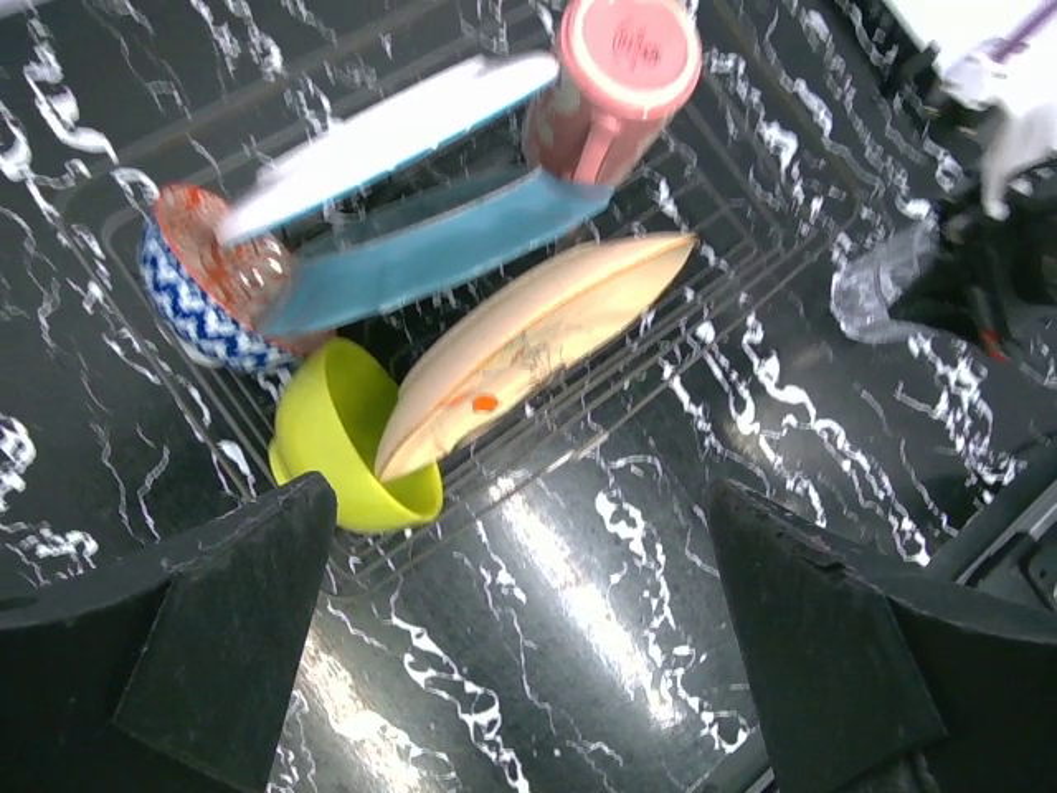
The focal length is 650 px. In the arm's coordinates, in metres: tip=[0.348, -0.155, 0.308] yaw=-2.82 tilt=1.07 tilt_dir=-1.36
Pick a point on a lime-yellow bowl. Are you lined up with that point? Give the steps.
Lime-yellow bowl: pixel (339, 400)
Spot straight below the gripper: (443, 511)
Gap right in the picture ≈ -0.057 m
Gap up in the picture ≈ 0.053 m
Picture right, in the arm's axes = (cos(yaw), sin(yaw)) = (cos(-2.82), sin(-2.82)) = (-0.949, -0.316)
Picture up, in the arm's axes = (-sin(yaw), cos(yaw)) = (0.316, -0.949)
Move = gap right × picture right + gap up × picture up = -0.057 × (-0.949, -0.316) + 0.053 × (0.316, -0.949) = (0.071, -0.032) m
Goal = tip + move = (0.348, -0.155) + (0.071, -0.032) = (0.419, -0.187) m
Length of the move = √(0.071² + (-0.032)²) = 0.078 m
Lined up (within 0.02 m)? 0.078 ≥ 0.02, so no
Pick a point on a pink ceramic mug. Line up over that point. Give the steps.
Pink ceramic mug: pixel (630, 53)
Spot straight below the gripper: (443, 511)
Gap right in the picture ≈ 0.089 m
Gap up in the picture ≈ 0.259 m
Picture right, in the arm's axes = (cos(yaw), sin(yaw)) = (cos(-2.82), sin(-2.82)) = (-0.949, -0.316)
Picture up, in the arm's axes = (-sin(yaw), cos(yaw)) = (0.316, -0.949)
Move = gap right × picture right + gap up × picture up = 0.089 × (-0.949, -0.316) + 0.259 × (0.316, -0.949) = (-0.003, -0.274) m
Goal = tip + move = (0.348, -0.155) + (-0.003, -0.274) = (0.345, -0.429) m
Length of the move = √((-0.003)² + (-0.274)²) = 0.274 m
Lined up already (within 0.02 m)? 0.274 ≥ 0.02, so no
